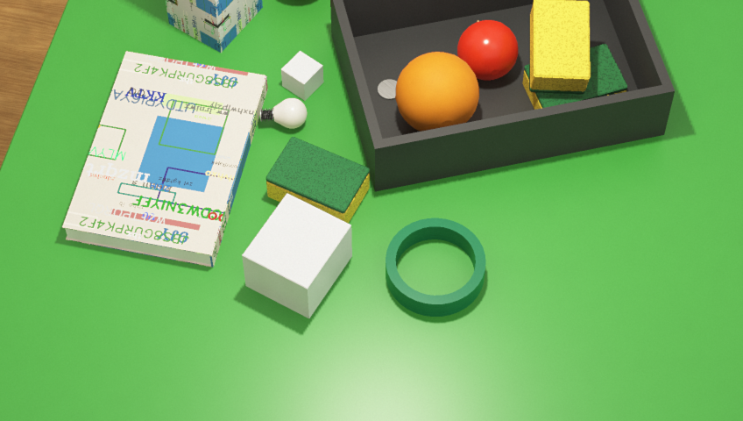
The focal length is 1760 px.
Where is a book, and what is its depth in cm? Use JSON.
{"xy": [166, 159], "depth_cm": 173.5}
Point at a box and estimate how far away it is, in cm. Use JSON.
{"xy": [297, 255], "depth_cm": 163.5}
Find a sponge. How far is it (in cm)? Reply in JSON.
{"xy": [318, 179], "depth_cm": 170.8}
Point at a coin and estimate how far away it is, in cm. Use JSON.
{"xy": [387, 89], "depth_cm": 180.3}
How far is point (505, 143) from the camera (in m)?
1.723
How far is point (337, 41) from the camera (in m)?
1.803
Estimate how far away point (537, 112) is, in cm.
170.1
